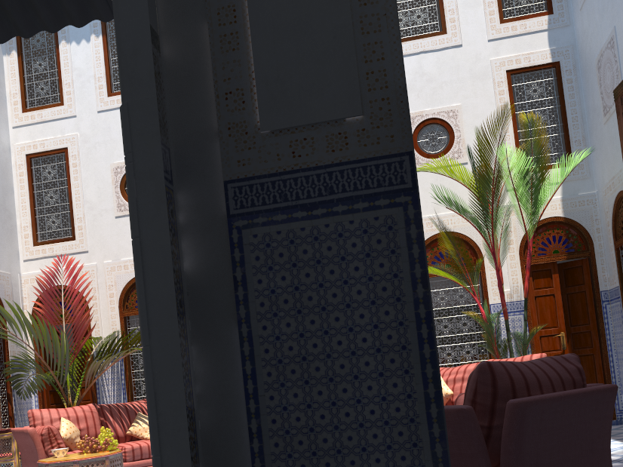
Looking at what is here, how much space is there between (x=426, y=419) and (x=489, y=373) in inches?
27.3

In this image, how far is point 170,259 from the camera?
4.55 feet

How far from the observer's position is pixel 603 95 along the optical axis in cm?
569

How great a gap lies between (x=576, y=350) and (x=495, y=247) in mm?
1506

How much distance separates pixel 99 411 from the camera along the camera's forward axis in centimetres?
541

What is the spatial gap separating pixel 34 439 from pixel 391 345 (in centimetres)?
391

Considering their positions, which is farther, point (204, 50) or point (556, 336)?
point (556, 336)

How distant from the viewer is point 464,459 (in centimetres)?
206

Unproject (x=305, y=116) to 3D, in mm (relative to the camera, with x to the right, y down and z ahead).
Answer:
(-14, -282, 1698)

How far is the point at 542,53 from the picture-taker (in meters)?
6.41

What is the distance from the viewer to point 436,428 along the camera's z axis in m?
1.50

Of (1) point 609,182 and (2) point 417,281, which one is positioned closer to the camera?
(2) point 417,281

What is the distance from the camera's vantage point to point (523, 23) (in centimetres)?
649

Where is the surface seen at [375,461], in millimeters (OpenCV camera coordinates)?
(154, 536, 1506)

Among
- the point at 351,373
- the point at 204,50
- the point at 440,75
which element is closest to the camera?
the point at 351,373

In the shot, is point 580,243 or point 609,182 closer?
point 609,182

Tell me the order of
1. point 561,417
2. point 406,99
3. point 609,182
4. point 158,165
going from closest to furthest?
point 158,165 → point 406,99 → point 561,417 → point 609,182

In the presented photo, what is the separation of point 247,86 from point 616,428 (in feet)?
16.4

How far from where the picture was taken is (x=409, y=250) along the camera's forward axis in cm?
160

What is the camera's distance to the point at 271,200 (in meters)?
1.68

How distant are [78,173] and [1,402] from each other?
2423 millimetres

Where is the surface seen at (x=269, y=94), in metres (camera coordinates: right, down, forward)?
(-0.10, -0.34, 1.72)

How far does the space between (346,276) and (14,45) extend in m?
6.89
